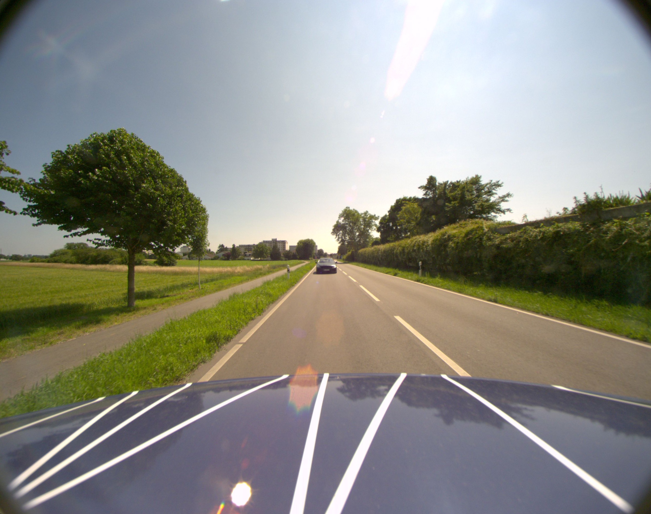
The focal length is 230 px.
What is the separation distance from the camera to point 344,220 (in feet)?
207

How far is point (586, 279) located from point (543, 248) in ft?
4.64

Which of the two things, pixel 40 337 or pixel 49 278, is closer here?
pixel 40 337

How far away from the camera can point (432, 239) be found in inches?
636

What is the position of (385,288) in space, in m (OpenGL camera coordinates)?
(2.93, -1.45, -11.34)

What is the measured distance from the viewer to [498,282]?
10199 millimetres

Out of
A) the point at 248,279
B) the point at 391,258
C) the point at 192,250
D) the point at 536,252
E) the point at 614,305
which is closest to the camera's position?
the point at 614,305

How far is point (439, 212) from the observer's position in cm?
2565

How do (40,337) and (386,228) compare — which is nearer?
(40,337)

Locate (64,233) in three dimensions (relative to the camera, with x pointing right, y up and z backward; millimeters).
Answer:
(-11131, 1095, -9685)

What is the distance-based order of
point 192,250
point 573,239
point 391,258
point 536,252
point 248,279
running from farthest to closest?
point 391,258 > point 248,279 > point 192,250 > point 536,252 > point 573,239

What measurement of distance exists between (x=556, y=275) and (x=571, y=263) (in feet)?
1.66

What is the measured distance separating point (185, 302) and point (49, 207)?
6.44m

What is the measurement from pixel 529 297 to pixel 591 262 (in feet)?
5.55

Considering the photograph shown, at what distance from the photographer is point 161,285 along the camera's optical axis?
18.5 meters

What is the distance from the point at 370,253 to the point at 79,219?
32414 mm

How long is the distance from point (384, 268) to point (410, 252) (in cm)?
499

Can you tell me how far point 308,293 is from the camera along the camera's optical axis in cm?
1044

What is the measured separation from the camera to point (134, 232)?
31.3ft

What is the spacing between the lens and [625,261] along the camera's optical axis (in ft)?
18.1

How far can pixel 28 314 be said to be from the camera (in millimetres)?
9861

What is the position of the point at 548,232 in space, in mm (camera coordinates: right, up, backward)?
(7408, 911, -7624)

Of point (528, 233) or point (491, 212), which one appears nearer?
point (528, 233)
